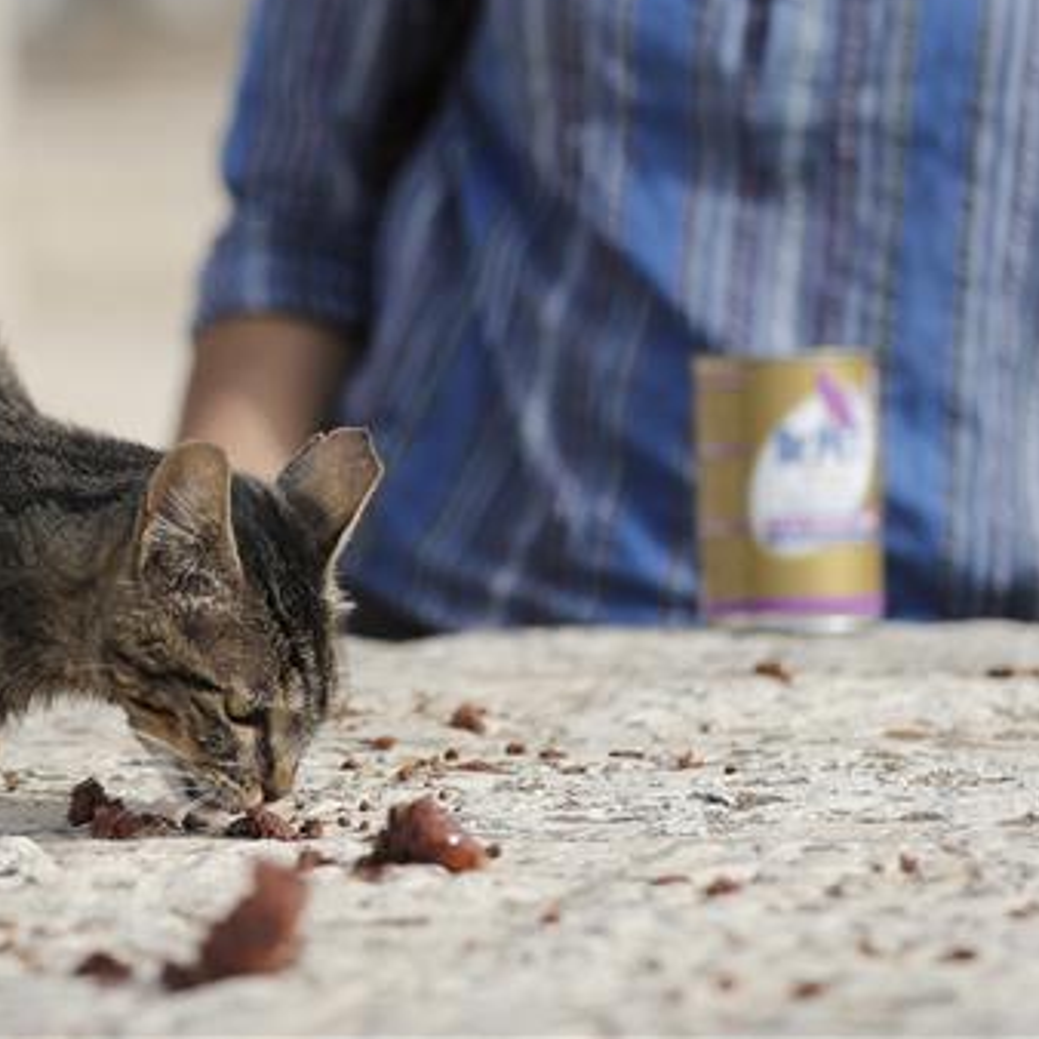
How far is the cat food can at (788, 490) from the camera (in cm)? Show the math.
Edges: (788, 355), (788, 628)
True size ≈ 23.6 cm
Size in the image = 628 - 355 = 273 px
Focal length ≈ 8500 px
Depth = focal length * true size / size in the image = 8500 * 23.6 / 273 = 734.8 cm
